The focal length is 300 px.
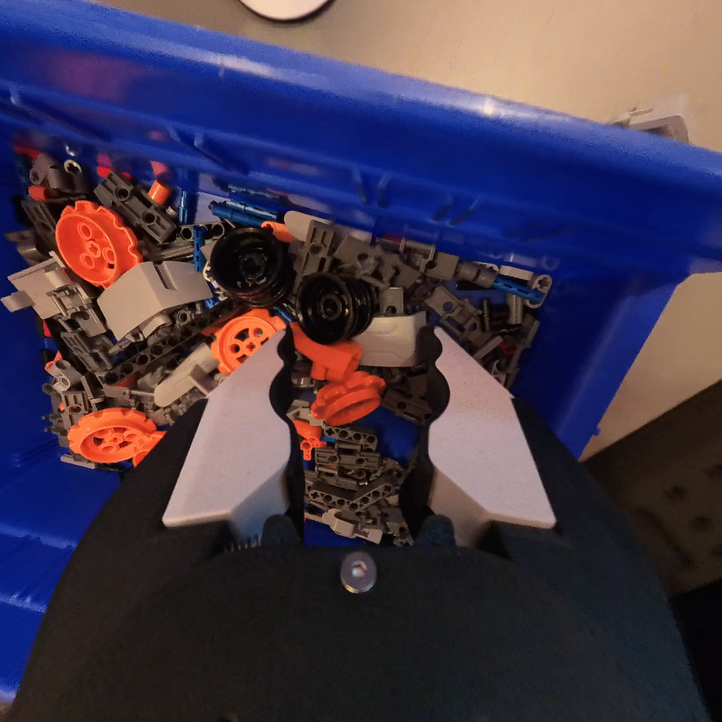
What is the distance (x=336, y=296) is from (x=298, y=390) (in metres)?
0.06

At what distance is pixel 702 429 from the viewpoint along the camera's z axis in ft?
0.49

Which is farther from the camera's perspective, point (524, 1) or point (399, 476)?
point (399, 476)

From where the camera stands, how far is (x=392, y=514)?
185 millimetres

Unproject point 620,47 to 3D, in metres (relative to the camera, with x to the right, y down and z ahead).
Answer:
(0.102, -0.123, 0.119)

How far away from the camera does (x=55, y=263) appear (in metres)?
0.15

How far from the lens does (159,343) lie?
15.0 cm

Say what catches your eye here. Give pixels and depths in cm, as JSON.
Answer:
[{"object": "orange connector block", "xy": [325, 357], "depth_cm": 13.1}, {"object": "black ribbed plastic wheel hub", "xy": [334, 308], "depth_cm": 12.7}, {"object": "small orange toothed plastic wheel", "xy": [347, 396], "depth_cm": 13.7}, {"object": "blue plastic parts bin", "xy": [390, 128], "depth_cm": 5.3}]

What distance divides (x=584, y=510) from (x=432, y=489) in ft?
0.10

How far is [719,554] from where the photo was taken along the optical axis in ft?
0.54

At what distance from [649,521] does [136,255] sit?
295 mm

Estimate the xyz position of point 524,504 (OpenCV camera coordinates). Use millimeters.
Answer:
(34, 30, 63)

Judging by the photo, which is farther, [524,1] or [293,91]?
[524,1]

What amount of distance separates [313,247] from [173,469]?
98mm

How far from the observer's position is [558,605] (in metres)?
0.04

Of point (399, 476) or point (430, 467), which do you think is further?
point (399, 476)

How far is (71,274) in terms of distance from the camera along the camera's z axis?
0.480 ft

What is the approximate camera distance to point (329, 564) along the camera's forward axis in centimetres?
5.0
